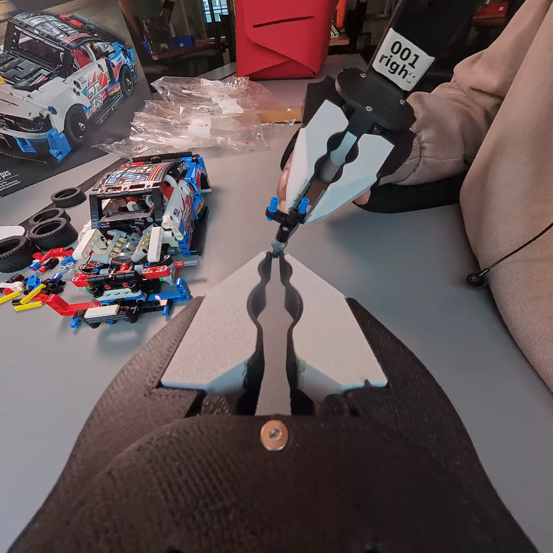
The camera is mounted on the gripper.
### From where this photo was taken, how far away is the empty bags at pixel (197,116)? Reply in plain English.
Somewhere near 0.467m.

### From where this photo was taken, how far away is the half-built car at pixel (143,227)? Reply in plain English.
Somewhere near 0.248m.

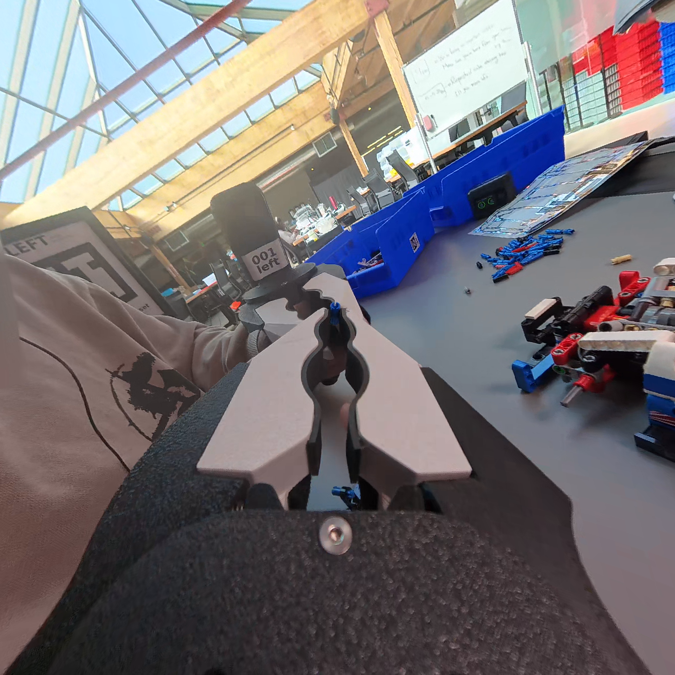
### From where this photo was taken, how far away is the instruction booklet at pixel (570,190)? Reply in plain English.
Somewhere near 0.405m.

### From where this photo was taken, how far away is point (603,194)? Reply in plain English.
Somewhere near 0.380m.

